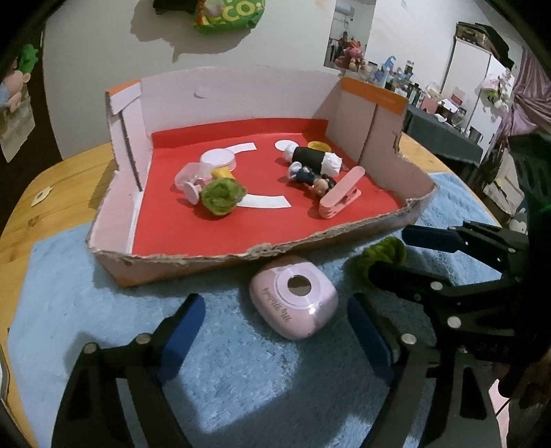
Question: Looking at this photo, what's the depth of the red-floored cardboard box at x=179, y=261?
Answer: 9.4 centimetres, roughly.

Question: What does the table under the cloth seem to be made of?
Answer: It seems to be made of wood.

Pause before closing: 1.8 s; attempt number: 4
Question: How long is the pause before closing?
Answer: The pause before closing is 1.8 s.

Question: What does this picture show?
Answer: It shows a black gripper reaching toward a round pinkish object in front of an open box of small items on a table.

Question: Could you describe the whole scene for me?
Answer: An open box with a red floor sits on a blue cloth over a wooden table, with several small objects inside it. A round pinkish object lies in front of the box, between the dark fingers of a gripper, and a small green item is off to the right. Behind the table are a pale wall, a doorway and a cluttered dark surface.

Question: I'd like to know the distance between pixel x=294, y=183 and the red-floored cardboard box at x=179, y=261.
Answer: I get 15.2 centimetres.

